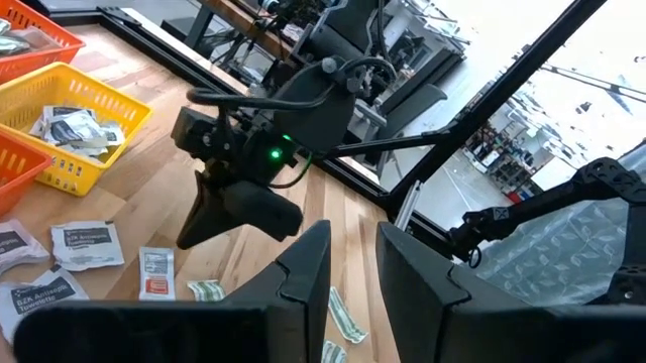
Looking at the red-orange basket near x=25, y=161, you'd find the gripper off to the right in this shot.
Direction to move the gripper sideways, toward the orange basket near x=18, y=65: left.
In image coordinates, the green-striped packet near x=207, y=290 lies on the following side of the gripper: left.
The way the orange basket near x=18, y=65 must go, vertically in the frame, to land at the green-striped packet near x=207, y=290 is down.
